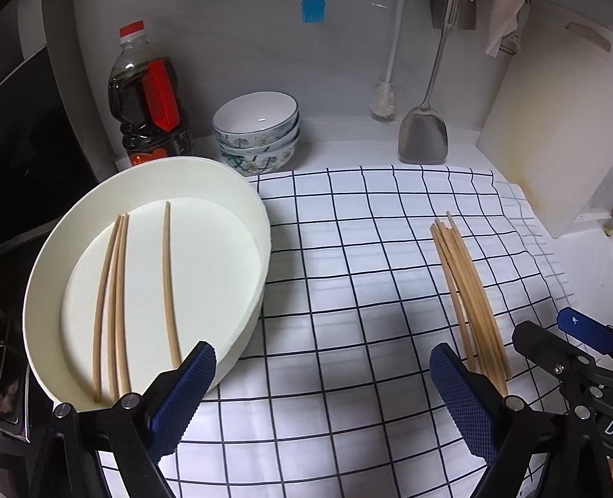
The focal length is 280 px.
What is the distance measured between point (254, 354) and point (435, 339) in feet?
0.582

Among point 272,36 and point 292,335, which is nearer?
point 292,335

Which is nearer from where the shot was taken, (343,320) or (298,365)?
(298,365)

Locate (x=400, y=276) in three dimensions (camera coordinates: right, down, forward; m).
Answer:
(0.102, 0.030, 0.289)

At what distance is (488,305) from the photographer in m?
0.262

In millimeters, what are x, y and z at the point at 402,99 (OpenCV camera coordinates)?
(161, -263, 408)

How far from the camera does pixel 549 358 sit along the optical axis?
8.6 cm

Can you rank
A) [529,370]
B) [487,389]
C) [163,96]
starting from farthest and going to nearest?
[163,96] → [529,370] → [487,389]

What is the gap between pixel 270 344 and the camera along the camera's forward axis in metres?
0.242

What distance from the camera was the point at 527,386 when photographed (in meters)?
0.201

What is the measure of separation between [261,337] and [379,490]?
0.178 metres

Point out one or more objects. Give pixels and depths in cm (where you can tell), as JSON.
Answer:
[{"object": "dark sauce bottle", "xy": [151, 103], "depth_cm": 26.6}, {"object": "white cutting board", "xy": [566, 116]}, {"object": "round white dish", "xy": [234, 184], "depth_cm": 27.2}, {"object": "hanging metal spatula", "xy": [424, 134], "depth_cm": 37.1}, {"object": "brush", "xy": [384, 103], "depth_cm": 40.1}]

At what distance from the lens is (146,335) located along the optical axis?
0.717ft

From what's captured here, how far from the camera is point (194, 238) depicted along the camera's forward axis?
0.287 m

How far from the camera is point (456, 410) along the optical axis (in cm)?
7.4

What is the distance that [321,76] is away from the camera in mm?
369

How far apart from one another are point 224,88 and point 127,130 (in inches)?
6.30

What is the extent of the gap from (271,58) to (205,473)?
0.498m
